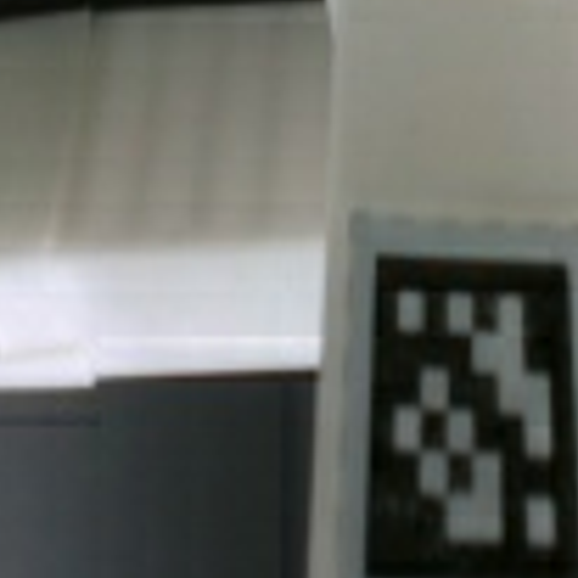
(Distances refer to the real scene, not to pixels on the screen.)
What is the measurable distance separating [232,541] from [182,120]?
111 millimetres

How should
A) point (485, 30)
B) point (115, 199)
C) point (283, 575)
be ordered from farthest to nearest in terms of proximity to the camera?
point (283, 575), point (115, 199), point (485, 30)

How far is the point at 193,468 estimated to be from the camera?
22.7 centimetres

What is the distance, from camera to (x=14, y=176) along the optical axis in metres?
0.15

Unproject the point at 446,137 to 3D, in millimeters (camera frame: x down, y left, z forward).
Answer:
(-9, -16, 91)

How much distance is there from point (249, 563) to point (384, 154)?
0.17 metres

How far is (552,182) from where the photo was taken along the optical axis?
0.09m

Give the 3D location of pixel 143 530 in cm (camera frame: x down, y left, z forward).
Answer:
(3.6, 3.8, 24.3)

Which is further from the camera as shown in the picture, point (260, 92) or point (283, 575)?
point (283, 575)

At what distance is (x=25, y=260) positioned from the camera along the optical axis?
0.14 meters

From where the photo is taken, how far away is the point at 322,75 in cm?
14.2

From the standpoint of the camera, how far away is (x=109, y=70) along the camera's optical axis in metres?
0.15

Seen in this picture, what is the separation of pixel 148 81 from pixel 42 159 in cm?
1.8

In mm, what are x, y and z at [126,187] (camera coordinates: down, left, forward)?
(-9, 25, 143)

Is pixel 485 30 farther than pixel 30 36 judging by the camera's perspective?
No

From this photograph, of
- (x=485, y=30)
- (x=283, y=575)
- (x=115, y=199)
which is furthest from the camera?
(x=283, y=575)

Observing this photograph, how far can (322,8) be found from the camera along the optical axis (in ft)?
0.48

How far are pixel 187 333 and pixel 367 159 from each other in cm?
6.3

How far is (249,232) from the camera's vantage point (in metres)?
0.14

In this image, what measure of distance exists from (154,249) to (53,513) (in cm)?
11.7

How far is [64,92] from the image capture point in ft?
0.50

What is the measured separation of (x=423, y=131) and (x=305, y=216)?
1.78 inches
